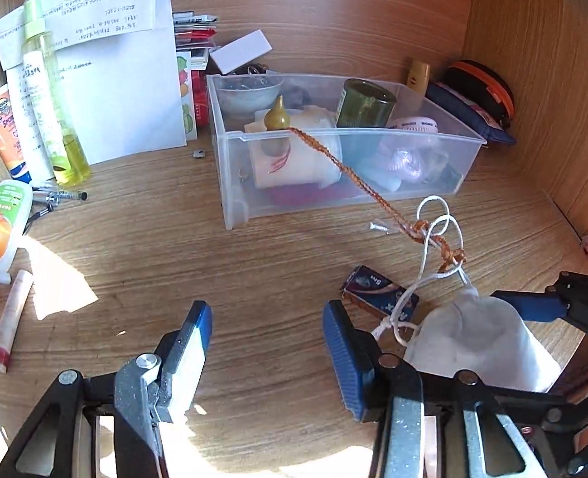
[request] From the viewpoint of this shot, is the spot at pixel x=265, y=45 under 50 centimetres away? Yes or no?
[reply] yes
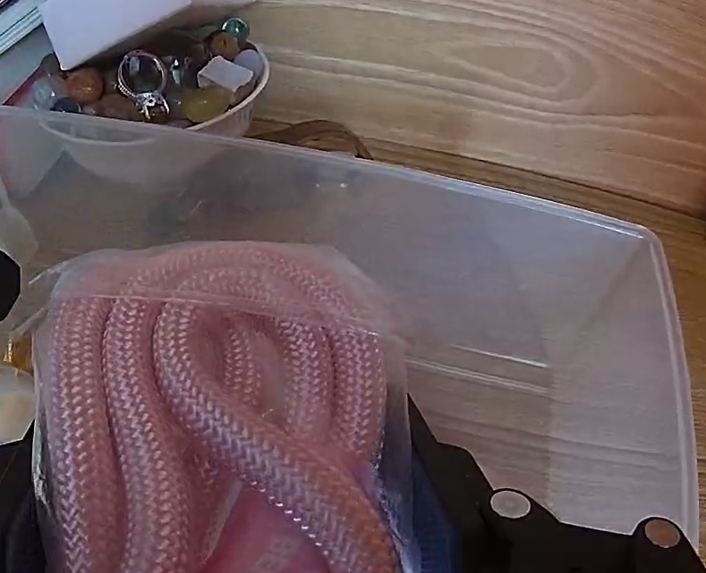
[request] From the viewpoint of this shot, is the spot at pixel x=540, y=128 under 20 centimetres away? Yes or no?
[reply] no
